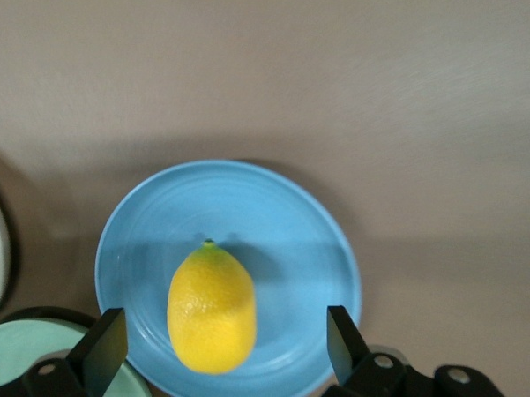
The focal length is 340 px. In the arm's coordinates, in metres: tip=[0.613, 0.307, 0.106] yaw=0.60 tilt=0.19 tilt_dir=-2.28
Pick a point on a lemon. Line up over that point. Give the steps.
Lemon: pixel (212, 307)
Going straight down, the gripper lands at: (259, 242)
Offset right in the picture ~ -0.023 m
Offset up in the picture ~ -0.027 m
Picture right, in the arm's axes = (cos(yaw), sin(yaw)) = (cos(0.60), sin(0.60)) = (0.825, 0.565)
Picture up, in the arm's axes = (-sin(yaw), cos(yaw)) = (-0.565, 0.825)
Move = offset right * picture right + offset up * picture up = -0.023 * (0.825, 0.565) + (-0.027) * (-0.565, 0.825) = (-0.004, -0.035) m
New position = tip + move = (0.613, 0.307) + (-0.004, -0.035) = (0.609, 0.272) m
Length of the move = sqrt((-0.004)**2 + (-0.035)**2) = 0.035 m
Lined up before moving (within 0.02 m)? 0.035 >= 0.02, so no
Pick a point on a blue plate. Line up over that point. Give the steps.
Blue plate: pixel (310, 239)
Going straight down, the gripper lands at: (259, 242)
Offset right in the picture ~ 0.039 m
Offset up in the picture ~ 0.006 m
Picture right, in the arm's axes = (cos(yaw), sin(yaw)) = (cos(0.60), sin(0.60)) = (0.825, 0.565)
Picture up, in the arm's axes = (-sin(yaw), cos(yaw)) = (-0.565, 0.825)
Move = offset right * picture right + offset up * picture up = 0.039 * (0.825, 0.565) + 0.006 * (-0.565, 0.825) = (0.029, 0.027) m
New position = tip + move = (0.613, 0.307) + (0.029, 0.027) = (0.642, 0.334) m
Length of the move = sqrt(0.029**2 + 0.027**2) = 0.040 m
Lined up before moving (within 0.02 m)? 0.040 >= 0.02, so no
